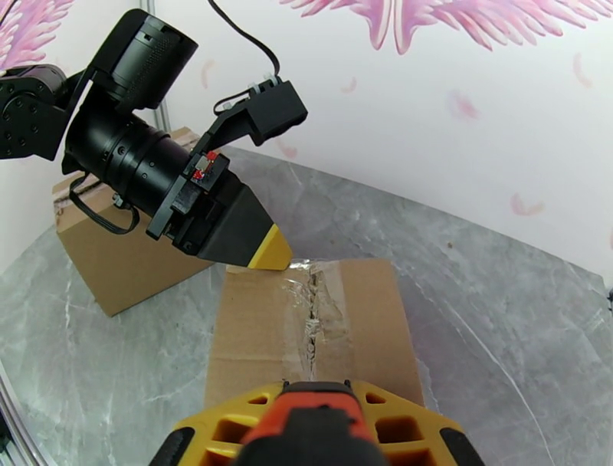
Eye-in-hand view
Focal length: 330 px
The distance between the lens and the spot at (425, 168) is 539 mm.
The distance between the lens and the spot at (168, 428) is 274 mm.
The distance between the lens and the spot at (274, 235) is 219 mm.
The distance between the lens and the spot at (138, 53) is 159 mm.
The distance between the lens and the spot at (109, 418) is 266 mm.
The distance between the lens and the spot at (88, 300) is 390 mm.
